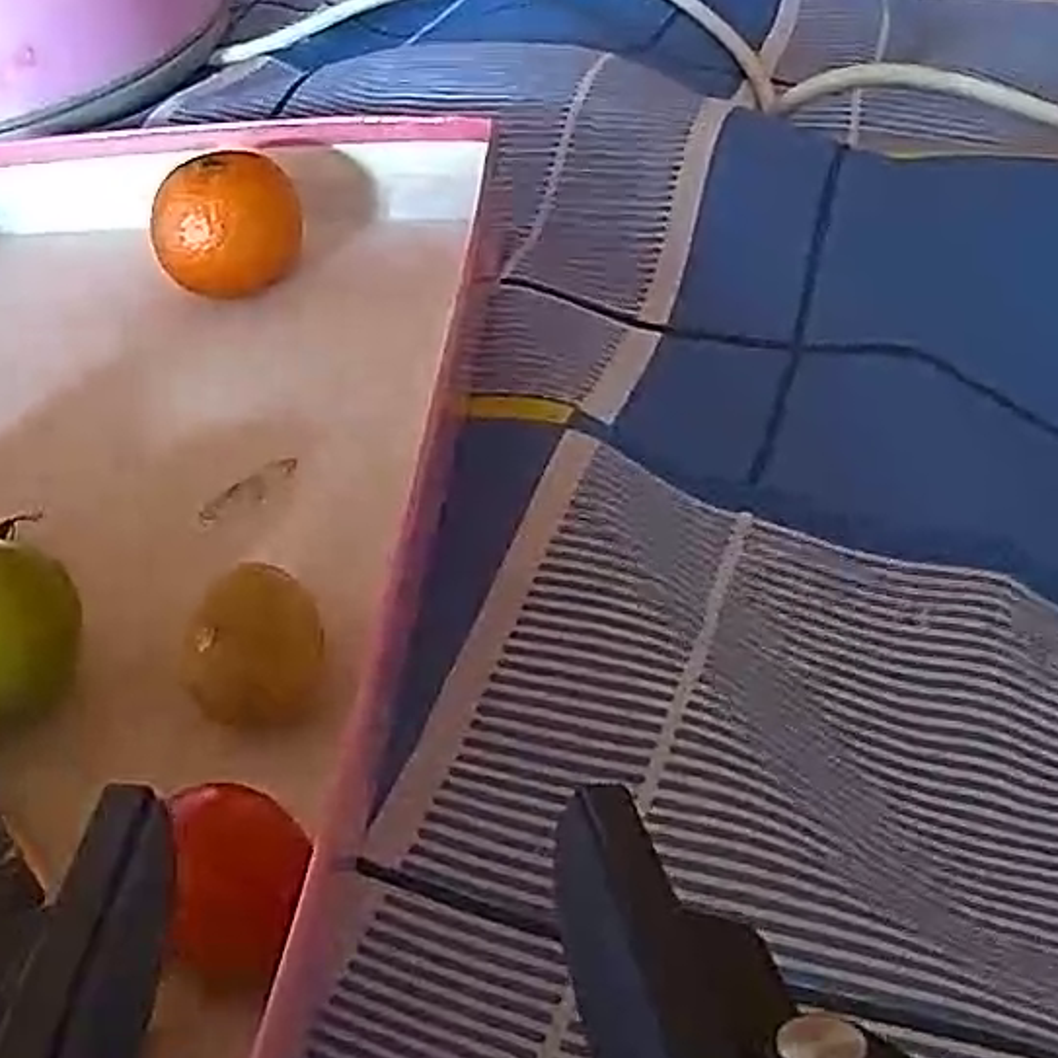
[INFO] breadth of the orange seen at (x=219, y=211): 3.8 cm
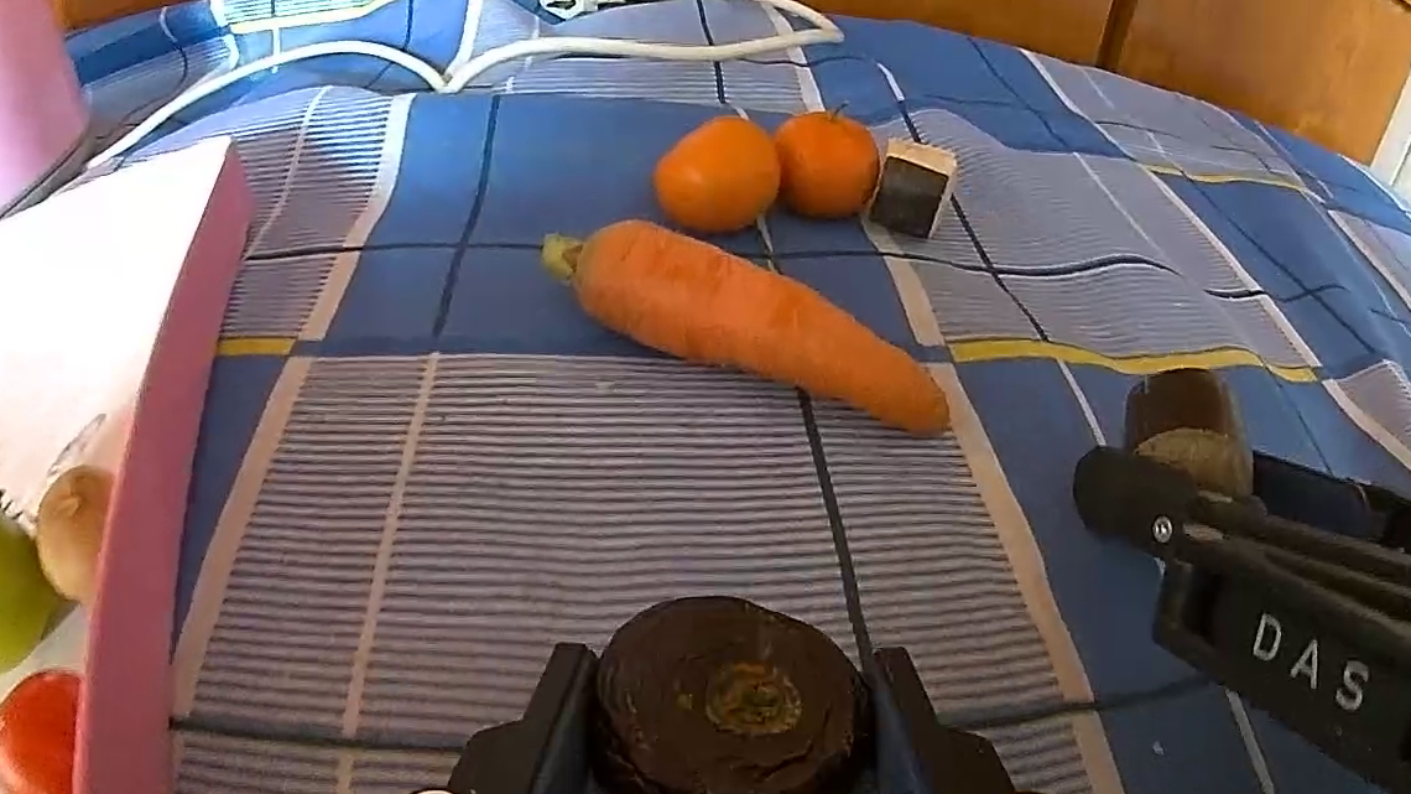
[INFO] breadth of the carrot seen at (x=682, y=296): 2.4 cm
